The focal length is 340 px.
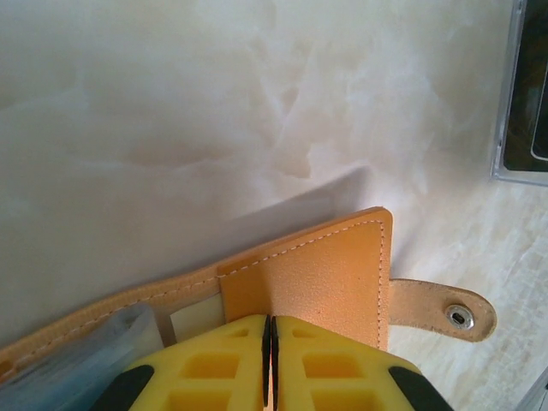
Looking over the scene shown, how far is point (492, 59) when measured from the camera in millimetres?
142

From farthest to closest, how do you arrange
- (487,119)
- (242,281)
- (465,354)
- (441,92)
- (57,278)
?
(465,354) > (487,119) > (441,92) > (242,281) > (57,278)

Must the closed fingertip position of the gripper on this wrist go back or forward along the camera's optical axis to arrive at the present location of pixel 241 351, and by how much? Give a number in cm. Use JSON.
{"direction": "back", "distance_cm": 2.4}

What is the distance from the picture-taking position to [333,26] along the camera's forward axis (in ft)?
0.288

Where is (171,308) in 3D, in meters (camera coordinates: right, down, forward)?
(-0.023, 0.024, 0.080)

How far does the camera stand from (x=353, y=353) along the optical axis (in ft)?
0.226

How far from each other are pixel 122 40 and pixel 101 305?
0.174 ft

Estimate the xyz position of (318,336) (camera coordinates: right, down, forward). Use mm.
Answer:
(11, 29, 76)

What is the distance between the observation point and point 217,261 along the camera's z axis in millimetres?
88

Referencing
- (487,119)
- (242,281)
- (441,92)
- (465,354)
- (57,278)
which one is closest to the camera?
(57,278)

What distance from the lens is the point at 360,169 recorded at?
0.364 ft

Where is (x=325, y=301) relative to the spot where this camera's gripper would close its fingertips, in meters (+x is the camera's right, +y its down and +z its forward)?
(0.017, -0.006, 0.009)

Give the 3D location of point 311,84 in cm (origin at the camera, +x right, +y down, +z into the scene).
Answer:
(1.1, -3.3, 8.9)

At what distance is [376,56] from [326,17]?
0.075 feet

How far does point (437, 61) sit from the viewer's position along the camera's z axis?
4.69 inches

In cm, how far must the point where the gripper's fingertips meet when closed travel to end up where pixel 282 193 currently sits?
3.9

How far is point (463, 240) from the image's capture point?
180 millimetres

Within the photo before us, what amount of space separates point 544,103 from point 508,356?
0.940ft

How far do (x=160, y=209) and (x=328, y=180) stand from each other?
2.05 inches

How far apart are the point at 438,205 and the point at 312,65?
0.320 feet

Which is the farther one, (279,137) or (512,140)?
(512,140)

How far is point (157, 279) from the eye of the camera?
0.260 ft

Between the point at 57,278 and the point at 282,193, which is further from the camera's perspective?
the point at 282,193

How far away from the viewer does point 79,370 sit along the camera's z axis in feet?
0.218

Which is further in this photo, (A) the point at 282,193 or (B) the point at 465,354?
(B) the point at 465,354

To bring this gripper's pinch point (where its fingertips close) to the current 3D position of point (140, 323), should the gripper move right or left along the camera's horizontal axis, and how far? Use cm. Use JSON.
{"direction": "left", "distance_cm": 2.9}

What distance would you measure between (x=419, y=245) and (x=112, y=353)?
130 mm
